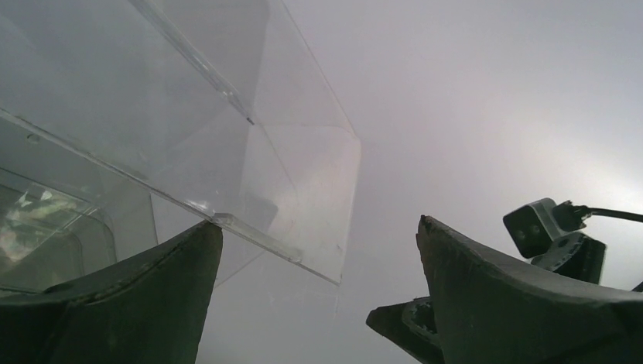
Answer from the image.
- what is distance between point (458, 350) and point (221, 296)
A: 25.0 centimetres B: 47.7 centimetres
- B
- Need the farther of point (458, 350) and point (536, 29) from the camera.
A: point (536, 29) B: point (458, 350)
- A
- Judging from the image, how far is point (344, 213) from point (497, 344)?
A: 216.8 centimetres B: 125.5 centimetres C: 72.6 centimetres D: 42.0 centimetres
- D
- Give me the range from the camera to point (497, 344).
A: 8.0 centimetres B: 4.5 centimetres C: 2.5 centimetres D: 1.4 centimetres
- A
